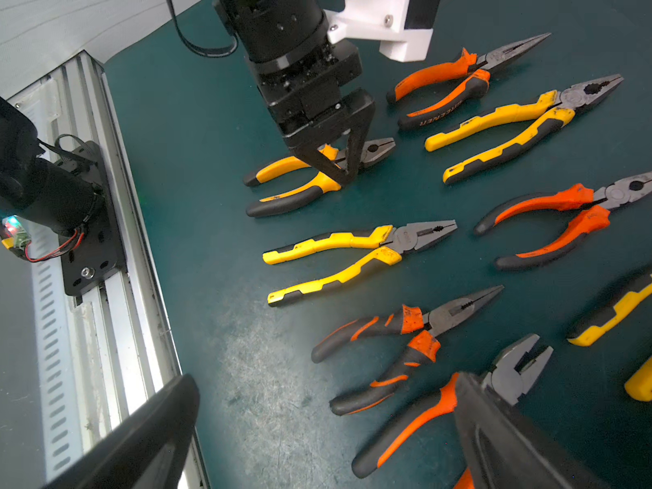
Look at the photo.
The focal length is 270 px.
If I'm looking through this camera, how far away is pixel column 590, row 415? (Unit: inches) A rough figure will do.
8 in.
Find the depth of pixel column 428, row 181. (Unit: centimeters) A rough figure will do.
28 cm.
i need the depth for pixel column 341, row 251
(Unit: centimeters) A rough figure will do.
27 cm.
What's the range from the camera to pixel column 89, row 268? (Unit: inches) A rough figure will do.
12 in.
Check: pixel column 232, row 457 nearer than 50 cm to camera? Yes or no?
Yes.
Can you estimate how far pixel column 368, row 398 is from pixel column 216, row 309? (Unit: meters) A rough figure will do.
0.16 m.
